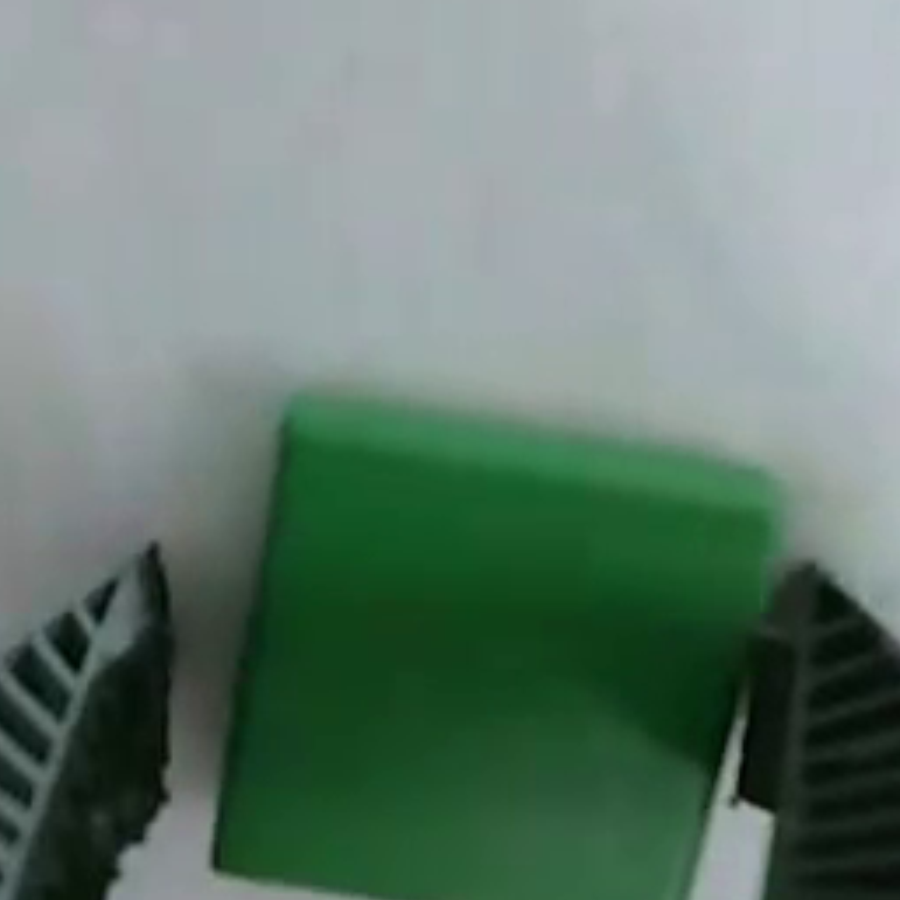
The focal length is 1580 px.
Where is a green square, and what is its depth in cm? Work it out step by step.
Pixel: (492, 663)
Endpoints: (255, 628), (735, 708)
Span in pixels = √((735 - 255)² + (708 - 628)²) = 487 px
True span ≈ 3.8 cm
Depth = focal length · true span / span in pixels = 1580 · 3.8 / 487 = 12.3 cm
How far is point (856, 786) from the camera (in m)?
0.10
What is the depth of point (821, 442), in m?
0.12
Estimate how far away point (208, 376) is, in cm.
12.7
